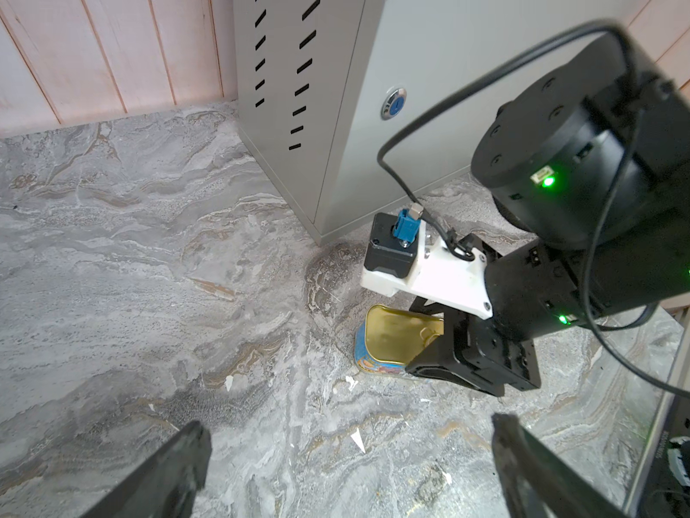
Verify: the surface at 16,350 has smaller depth from the camera than the surface at 112,142. Reply YES or NO.
=> YES
Camera distance of the surface at 393,459? I need it in centimeters. No need to be exact.
=> Approximately 27 cm.
is the surface at 81,310 further away than 10 cm from cam
Reply YES or NO.
=> YES
